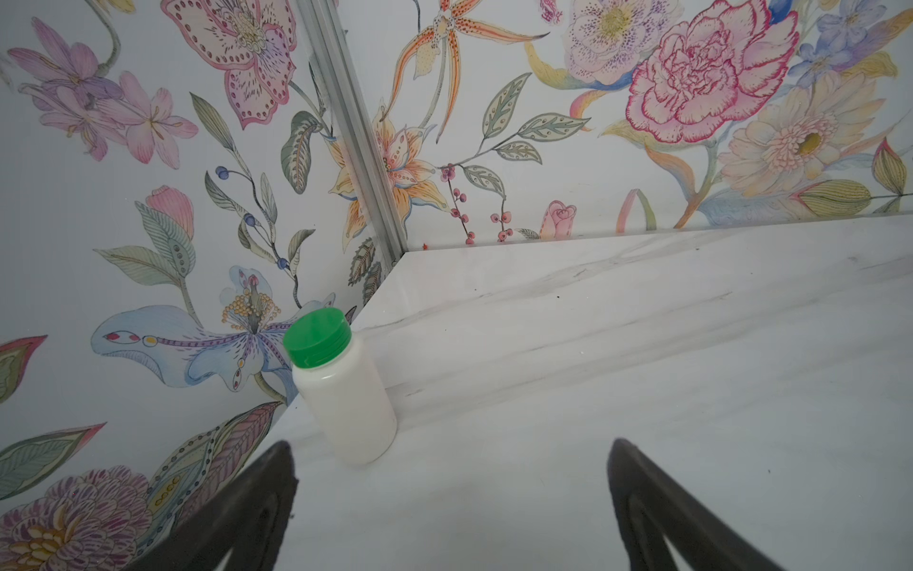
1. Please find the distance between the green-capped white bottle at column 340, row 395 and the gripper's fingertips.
13.5cm
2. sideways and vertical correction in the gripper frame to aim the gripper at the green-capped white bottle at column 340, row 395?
left by 7.0cm, down by 6.8cm
